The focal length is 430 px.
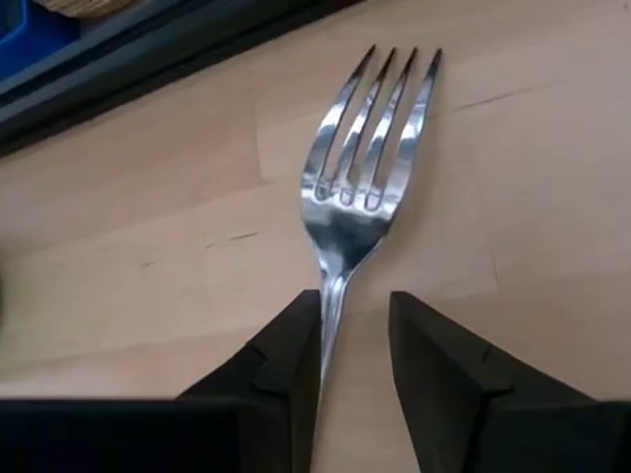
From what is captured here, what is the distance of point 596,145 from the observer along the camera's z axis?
111 millimetres

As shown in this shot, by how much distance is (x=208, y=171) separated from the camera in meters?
0.161

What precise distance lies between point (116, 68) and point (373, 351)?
0.463 ft

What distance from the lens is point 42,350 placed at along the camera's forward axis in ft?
0.615

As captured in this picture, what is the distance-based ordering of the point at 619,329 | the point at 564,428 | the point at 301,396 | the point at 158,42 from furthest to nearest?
the point at 158,42 → the point at 619,329 → the point at 301,396 → the point at 564,428

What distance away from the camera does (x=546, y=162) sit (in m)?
0.116

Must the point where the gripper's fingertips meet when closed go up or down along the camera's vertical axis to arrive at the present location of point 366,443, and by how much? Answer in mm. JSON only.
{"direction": "down", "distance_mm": 43}

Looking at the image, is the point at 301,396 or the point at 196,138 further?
the point at 196,138

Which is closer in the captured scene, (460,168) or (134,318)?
(460,168)

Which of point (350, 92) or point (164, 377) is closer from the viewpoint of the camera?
point (350, 92)

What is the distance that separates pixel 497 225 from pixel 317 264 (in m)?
0.056

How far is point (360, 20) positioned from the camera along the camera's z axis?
5.62 inches

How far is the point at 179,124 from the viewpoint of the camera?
170 mm

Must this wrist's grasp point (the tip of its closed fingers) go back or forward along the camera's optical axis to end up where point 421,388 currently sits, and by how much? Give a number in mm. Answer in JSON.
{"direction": "back", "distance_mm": 27}

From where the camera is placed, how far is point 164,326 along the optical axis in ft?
0.530

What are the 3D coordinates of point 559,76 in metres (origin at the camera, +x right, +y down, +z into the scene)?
(0.067, -0.044, 0.116)

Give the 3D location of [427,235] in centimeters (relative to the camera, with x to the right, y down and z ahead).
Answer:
(3.3, 0.0, 12.6)

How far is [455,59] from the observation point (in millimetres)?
129

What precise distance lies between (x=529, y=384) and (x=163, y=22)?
16.4 cm

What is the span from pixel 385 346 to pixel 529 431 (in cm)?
8.0

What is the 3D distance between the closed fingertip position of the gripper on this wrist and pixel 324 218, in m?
0.028

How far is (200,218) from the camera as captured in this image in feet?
0.526

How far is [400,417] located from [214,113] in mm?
124

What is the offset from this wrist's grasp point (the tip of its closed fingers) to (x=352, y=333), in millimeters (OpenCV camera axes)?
(0, 11, 23)

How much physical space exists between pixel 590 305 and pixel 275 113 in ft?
0.372

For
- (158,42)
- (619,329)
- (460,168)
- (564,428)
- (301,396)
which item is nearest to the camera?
(564,428)

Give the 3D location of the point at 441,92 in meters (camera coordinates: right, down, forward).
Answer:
(0.038, -0.044, 0.129)
